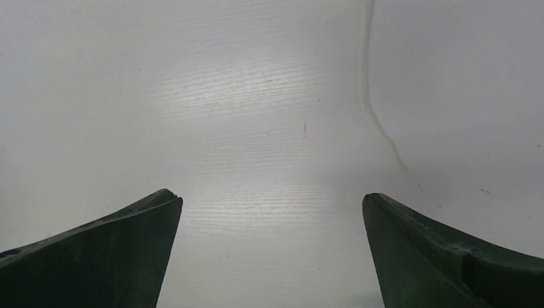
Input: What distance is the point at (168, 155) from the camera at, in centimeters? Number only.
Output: 39
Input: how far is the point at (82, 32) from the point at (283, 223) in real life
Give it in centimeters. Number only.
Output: 33
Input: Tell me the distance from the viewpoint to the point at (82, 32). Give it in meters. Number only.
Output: 0.39
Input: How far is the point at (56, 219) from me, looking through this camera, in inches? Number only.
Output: 17
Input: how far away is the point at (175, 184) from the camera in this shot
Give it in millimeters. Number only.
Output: 388
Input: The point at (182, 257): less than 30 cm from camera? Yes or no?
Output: no
